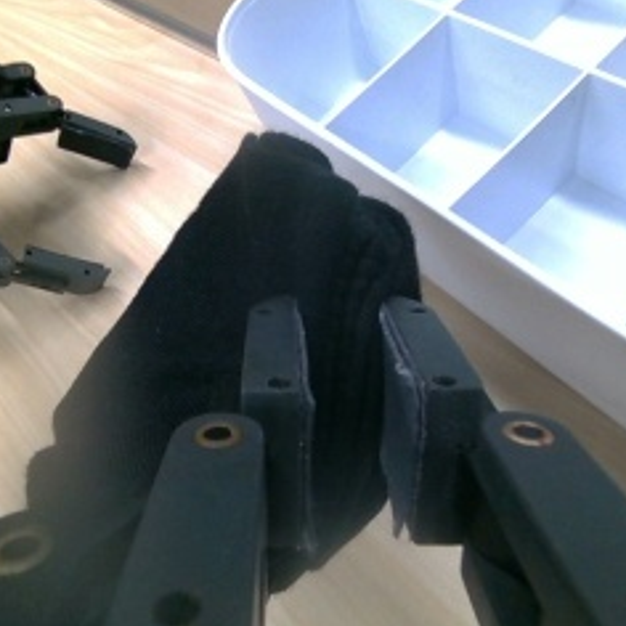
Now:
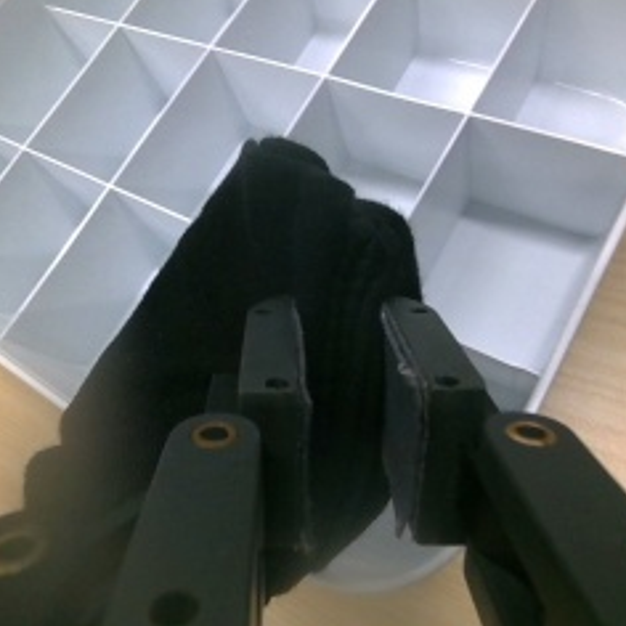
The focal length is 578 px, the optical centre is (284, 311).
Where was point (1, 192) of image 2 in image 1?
[402, 59]
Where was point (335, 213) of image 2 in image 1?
moved
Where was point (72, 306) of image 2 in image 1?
[480, 210]
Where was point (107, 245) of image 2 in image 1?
[539, 145]
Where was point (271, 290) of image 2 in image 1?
moved
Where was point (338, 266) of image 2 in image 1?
moved
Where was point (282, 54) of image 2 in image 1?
out of view
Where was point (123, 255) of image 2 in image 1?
[539, 165]
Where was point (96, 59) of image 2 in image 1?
out of view
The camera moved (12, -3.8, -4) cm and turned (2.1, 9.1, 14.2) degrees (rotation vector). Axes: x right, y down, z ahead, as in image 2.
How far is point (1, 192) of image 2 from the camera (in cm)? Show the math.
Same point in image 1: (402, 59)
Lens distortion: small
Without the rotation = (402, 59) rotated by (-2.1, -9.1, -14.2) degrees = (248, 77)
Disparity in x = 248 - 1 = 247 px
Pixels from centre = 248 - 284 = -36 px
Depth = (focal length * move right - pixels from centre * move ahead) / disparity = (578 * 12 - (-36) * (-4)) / 247 = (6936 - 144) / 247 = 6792 / 247 = 27.5 cm
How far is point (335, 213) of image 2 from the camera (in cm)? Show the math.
Same point in image 1: it moved, so can't triangulate
Depth ≈ 10.9 cm
